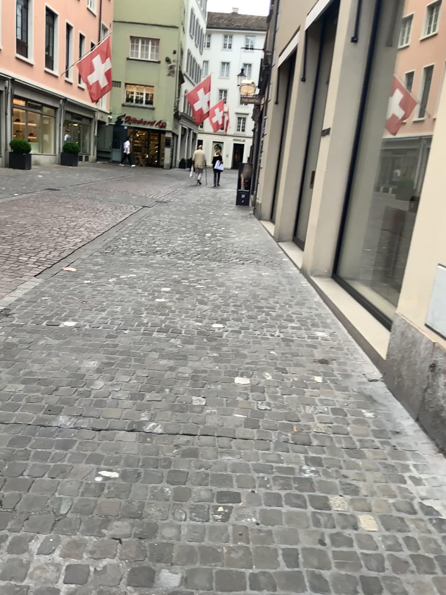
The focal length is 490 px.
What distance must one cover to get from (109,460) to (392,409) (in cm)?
168

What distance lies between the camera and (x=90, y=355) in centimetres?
334

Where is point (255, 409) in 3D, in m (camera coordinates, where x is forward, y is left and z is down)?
(2.82, -0.19, 0.68)

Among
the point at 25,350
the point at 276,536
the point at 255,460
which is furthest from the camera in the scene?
the point at 25,350

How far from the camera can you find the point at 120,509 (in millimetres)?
1925

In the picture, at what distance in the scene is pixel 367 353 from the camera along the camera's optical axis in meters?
3.53

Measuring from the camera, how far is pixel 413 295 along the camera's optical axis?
2.92 meters

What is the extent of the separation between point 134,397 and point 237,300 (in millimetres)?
2234

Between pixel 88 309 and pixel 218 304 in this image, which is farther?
pixel 218 304

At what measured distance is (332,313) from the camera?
467cm

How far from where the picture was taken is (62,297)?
4578mm

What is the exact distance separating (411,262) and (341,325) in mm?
1503

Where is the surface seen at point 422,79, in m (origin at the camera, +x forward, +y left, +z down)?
(2.99, -1.22, -1.28)

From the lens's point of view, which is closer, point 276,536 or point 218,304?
point 276,536

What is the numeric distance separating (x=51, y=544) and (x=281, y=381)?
1.81 metres

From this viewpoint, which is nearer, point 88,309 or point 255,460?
point 255,460

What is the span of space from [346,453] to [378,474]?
7.6 inches

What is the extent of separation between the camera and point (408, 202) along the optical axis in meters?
3.03

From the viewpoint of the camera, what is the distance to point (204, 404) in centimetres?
283

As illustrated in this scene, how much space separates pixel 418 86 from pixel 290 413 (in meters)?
2.12

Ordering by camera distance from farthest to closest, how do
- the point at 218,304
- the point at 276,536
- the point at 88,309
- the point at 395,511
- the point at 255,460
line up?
the point at 218,304
the point at 88,309
the point at 255,460
the point at 395,511
the point at 276,536

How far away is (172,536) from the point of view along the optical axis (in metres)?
1.81

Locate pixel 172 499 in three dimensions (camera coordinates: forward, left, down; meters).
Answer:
(2.01, 0.20, 0.85)
